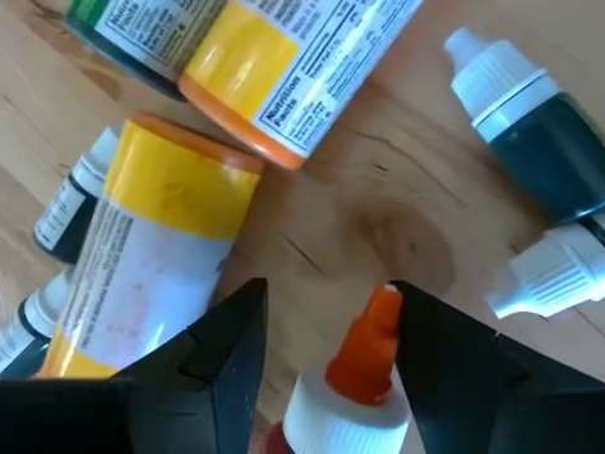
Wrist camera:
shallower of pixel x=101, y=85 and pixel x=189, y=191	pixel x=189, y=191
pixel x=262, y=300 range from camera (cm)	9.3
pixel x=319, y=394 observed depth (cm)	8.7
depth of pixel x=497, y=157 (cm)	9.3
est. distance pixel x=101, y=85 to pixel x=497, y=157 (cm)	11.4
